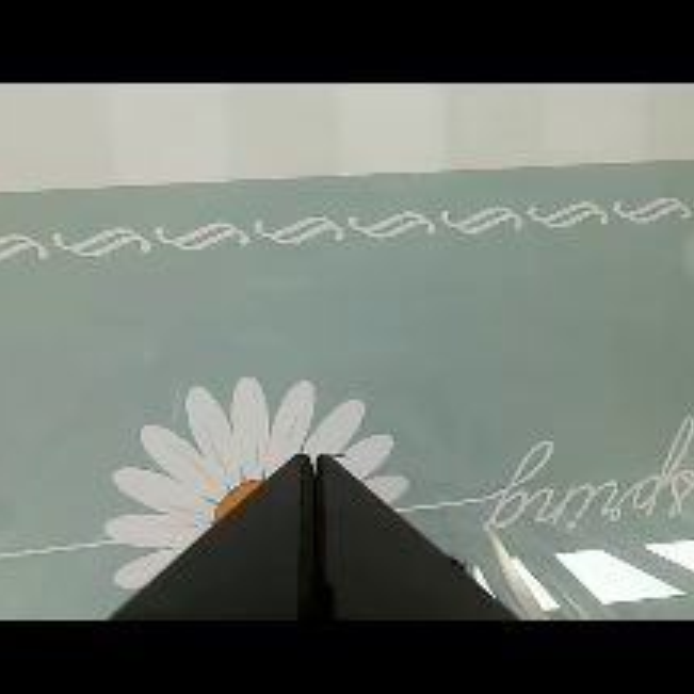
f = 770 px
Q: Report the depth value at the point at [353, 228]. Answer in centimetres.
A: around 28.2 cm
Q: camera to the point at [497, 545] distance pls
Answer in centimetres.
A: around 32.3 cm
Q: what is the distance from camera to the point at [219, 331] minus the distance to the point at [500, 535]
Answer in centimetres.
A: around -4.3 cm
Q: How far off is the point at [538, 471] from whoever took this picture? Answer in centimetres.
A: around 32.0 cm
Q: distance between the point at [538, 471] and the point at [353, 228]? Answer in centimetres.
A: around 12.8 cm
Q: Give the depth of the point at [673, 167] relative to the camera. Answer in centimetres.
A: around 30.2 cm
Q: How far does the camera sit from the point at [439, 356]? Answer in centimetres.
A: around 30.0 cm
